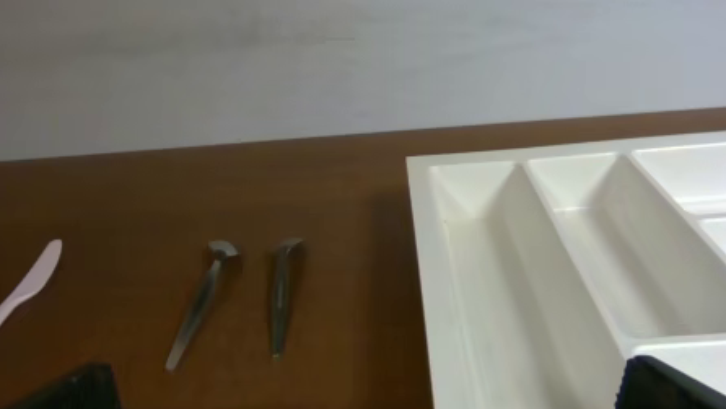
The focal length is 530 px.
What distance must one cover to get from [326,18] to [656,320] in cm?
43.2

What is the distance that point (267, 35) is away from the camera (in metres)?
0.59

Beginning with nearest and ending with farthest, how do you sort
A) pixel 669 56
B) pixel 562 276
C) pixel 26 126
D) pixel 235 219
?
1. pixel 562 276
2. pixel 235 219
3. pixel 669 56
4. pixel 26 126

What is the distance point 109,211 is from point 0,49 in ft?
0.84

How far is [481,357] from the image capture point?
1.057 feet

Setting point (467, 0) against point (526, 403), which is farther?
point (467, 0)

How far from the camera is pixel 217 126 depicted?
63.9 centimetres

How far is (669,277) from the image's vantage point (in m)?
0.35

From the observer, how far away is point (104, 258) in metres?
0.45

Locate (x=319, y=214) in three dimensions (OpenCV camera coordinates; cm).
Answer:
(-3.9, 0.9, 48.4)

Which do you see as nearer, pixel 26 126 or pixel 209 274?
pixel 209 274

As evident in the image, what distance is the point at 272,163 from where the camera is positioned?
588 millimetres

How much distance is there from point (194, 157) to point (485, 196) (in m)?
0.35

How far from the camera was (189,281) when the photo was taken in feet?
1.36

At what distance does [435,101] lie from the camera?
61.6 centimetres

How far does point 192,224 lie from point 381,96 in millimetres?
262

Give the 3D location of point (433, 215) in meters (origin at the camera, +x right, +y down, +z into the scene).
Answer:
(0.049, 0.008, 0.366)

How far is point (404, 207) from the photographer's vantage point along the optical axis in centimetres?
48.4

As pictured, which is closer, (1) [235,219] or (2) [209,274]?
(2) [209,274]

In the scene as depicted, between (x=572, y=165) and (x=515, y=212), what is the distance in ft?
0.20

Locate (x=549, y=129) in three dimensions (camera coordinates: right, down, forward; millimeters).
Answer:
(214, -86, 600)

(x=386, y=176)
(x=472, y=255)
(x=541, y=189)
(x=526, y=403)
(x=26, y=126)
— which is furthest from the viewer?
(x=26, y=126)

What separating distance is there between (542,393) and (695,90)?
476mm
